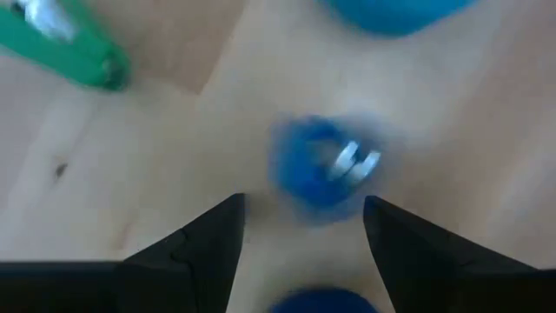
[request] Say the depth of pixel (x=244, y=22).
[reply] Around 9.8 cm.
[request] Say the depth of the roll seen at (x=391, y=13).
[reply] Around 8.6 cm.
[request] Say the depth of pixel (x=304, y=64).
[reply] Around 10.1 cm.
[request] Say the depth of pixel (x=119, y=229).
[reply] Around 10.8 cm.
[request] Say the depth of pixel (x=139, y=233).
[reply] Around 10.9 cm.
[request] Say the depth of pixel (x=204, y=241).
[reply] Around 6.8 cm.
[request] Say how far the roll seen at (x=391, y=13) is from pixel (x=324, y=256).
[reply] Around 8.8 cm.
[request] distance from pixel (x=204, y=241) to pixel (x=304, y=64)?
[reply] Around 6.8 cm.
